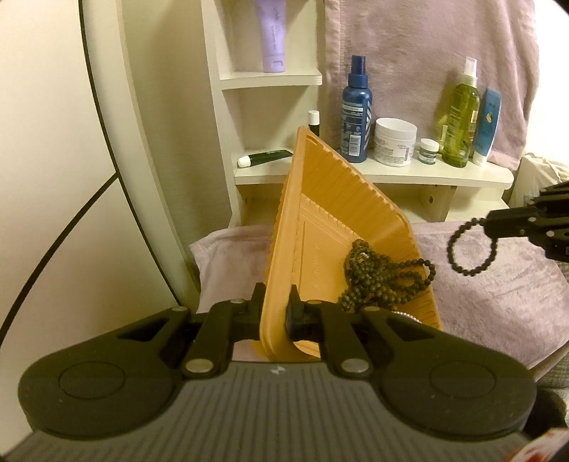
[request] distance from camera to the white jar near (395, 140)? Reply in plain English.
[reply] The depth of the white jar near (395, 140) is 32.3 centimetres.
[request] Give me the range from the camera to the cream shelf near (427, 174). Reply in plain English.
[reply] The depth of the cream shelf near (427, 174) is 33.1 centimetres.
[request] Could you estimate how much farther the small jar near (429, 151) is from the camera than the lilac tube near (272, 36)? Reply in plain English.
[reply] Along the optical axis, the small jar near (429, 151) is offset behind the lilac tube near (272, 36) by 9.0 centimetres.
[request] How far is the lilac towel near (498, 284) from where the picture was taken? Reply in plain English.
[reply] Judging by eye, the lilac towel near (498, 284) is 27.6 centimetres from the camera.
[request] I'd like the distance from the camera to the blue tube near (487, 124). Reply in plain English.
[reply] The camera depth at the blue tube near (487, 124) is 31.5 centimetres.
